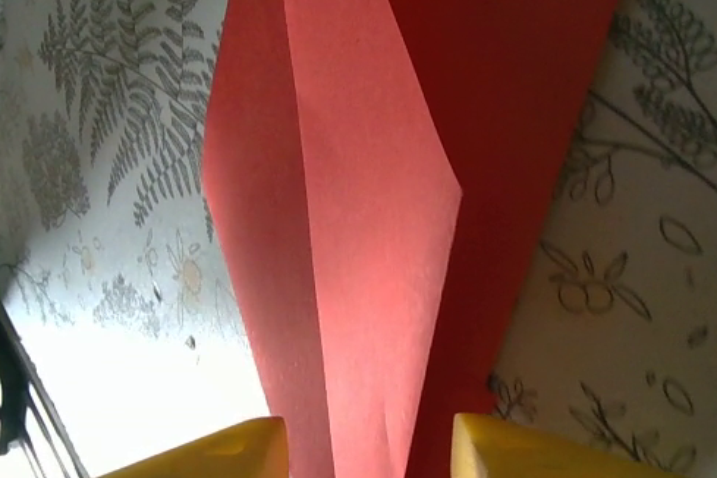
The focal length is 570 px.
if the hand moves 18 millimetres straight ahead, does it still fall short of the red paper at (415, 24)
Return a boolean.
true
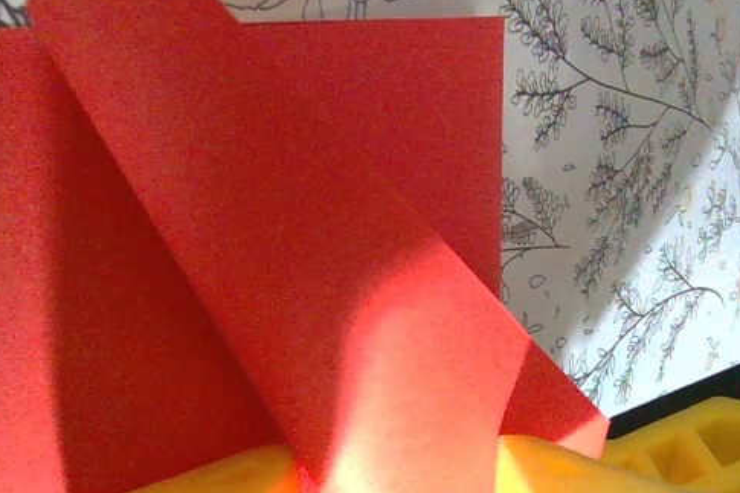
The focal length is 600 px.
if the hand moves 57 millimetres straight ahead, does it still fall short of the pale floral-printed table cover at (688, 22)
Return a boolean.
true
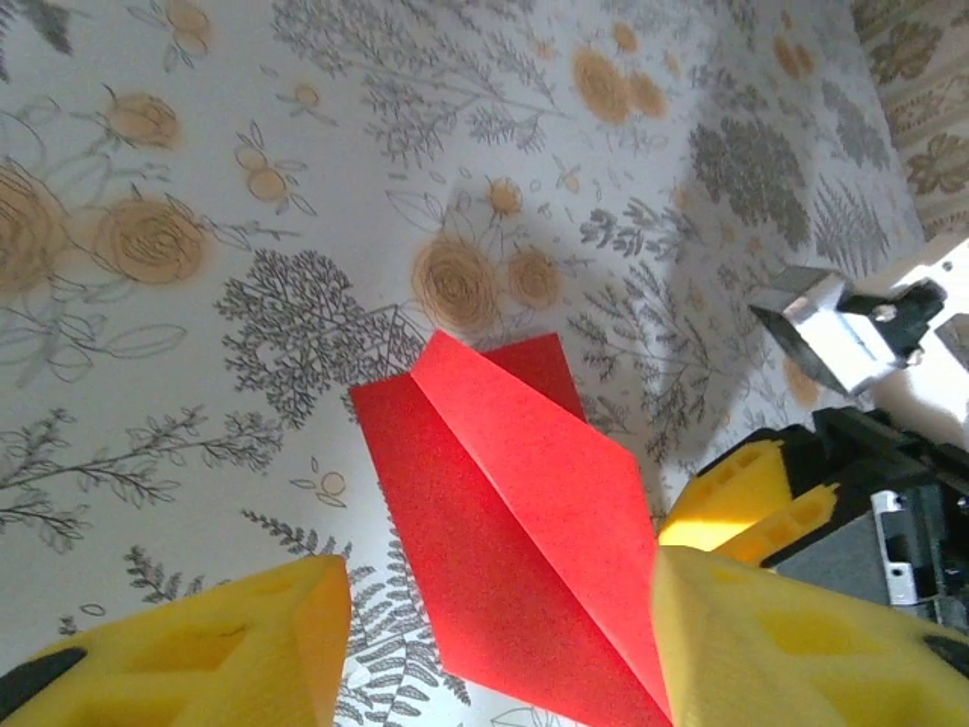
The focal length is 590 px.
if the hand moves 150 millimetres straight ahead, does it still fall short of the red paper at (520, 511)
Return a boolean.
false
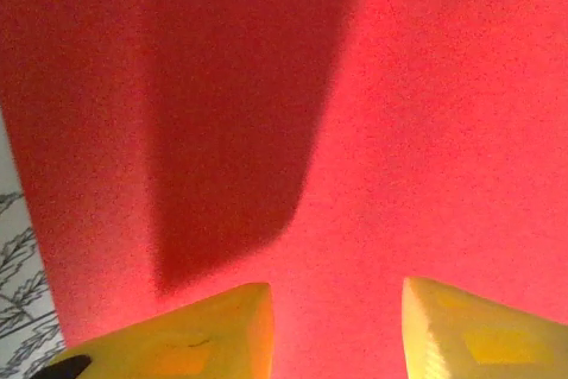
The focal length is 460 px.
if the hand moves 10 millimetres straight ahead, does it still fall short of the red sheet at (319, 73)
Return a boolean.
true
